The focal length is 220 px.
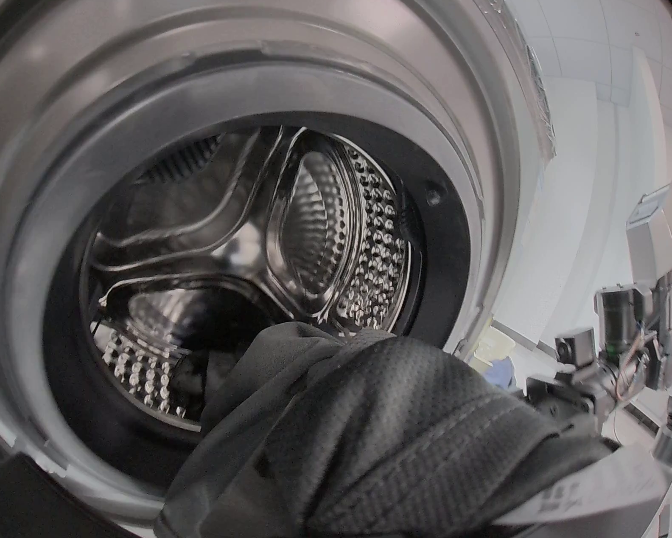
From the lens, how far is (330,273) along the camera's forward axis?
491mm

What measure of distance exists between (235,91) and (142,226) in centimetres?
32.8

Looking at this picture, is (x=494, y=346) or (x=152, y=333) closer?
(x=152, y=333)

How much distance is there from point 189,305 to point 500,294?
0.48m

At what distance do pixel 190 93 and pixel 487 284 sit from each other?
0.28 metres

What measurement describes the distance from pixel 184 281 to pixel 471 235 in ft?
1.26

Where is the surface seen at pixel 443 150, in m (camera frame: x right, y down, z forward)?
(0.054, -0.059, 0.097)

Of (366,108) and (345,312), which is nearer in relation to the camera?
(366,108)

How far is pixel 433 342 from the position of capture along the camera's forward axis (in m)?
0.22

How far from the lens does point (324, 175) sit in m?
0.40

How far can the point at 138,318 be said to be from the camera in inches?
11.09

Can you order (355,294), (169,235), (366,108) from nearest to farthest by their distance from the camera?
1. (366,108)
2. (169,235)
3. (355,294)

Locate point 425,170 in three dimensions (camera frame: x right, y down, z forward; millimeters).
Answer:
(50, -55, 114)

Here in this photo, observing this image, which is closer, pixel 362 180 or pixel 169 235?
pixel 169 235

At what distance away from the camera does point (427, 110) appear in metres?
0.09

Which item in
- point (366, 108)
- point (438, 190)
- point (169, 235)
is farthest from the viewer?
point (169, 235)

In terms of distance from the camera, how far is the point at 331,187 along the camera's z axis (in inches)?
16.50

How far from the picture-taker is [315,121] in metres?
0.07

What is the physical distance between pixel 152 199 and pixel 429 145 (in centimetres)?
34.5

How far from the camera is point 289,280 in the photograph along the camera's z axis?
1.391 feet

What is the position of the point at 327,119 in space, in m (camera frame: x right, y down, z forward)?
(-0.002, -0.054, 0.070)

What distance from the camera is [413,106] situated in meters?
0.08

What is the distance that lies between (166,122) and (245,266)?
33.6 cm
